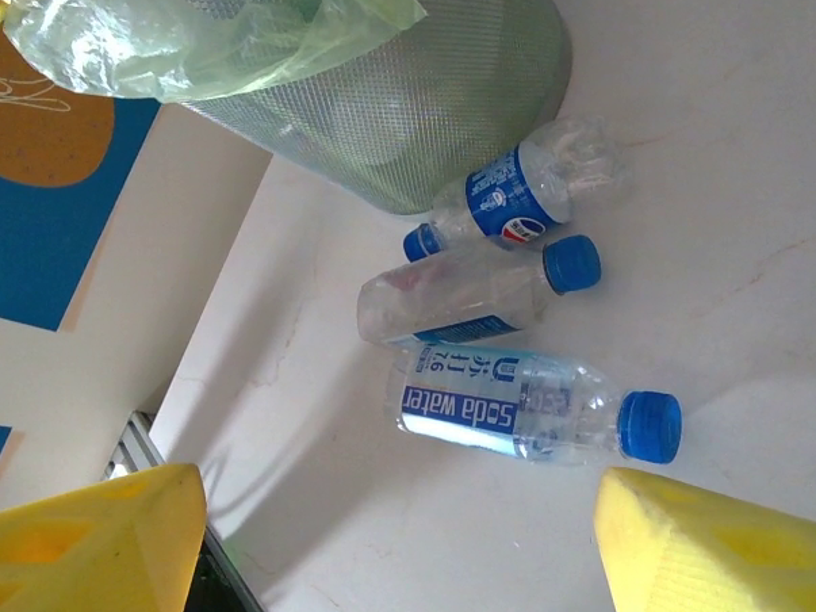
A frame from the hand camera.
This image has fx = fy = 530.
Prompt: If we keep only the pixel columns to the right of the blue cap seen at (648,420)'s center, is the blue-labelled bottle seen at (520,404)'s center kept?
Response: no

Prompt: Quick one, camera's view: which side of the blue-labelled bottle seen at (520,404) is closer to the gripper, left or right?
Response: left

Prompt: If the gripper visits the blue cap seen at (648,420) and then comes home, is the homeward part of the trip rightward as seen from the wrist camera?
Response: no

